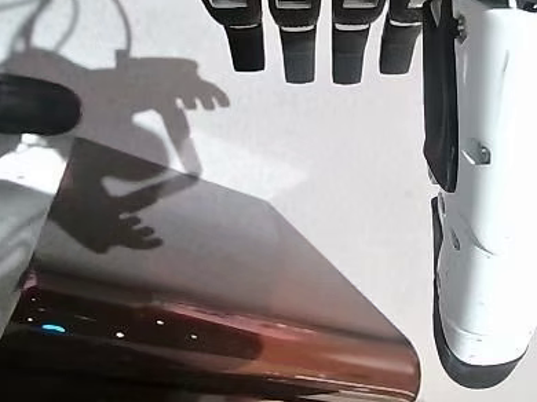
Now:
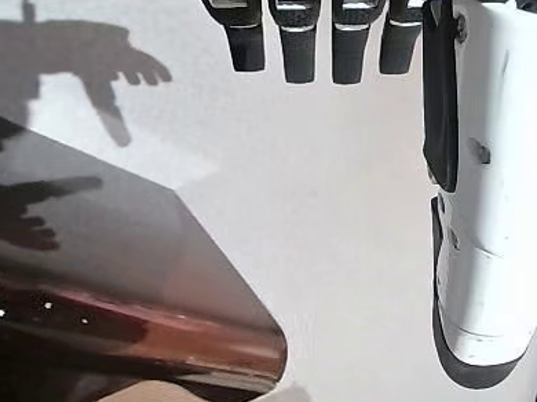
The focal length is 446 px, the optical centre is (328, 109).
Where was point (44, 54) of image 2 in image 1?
[133, 88]
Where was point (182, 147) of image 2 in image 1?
[271, 159]
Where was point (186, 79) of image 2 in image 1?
[266, 92]
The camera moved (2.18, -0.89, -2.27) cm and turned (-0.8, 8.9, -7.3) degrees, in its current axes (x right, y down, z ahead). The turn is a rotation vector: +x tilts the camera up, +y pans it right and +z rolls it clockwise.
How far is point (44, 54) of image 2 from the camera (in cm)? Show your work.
Same point in image 1: (133, 88)
Lens distortion: small
With the camera's turn undone = (133, 88) rotated by (0.8, -8.9, 7.3) degrees = (49, 48)
Parallax in y = 48 - 54 = -6 px, too small to triangulate
Depth ≈ 52.4 cm
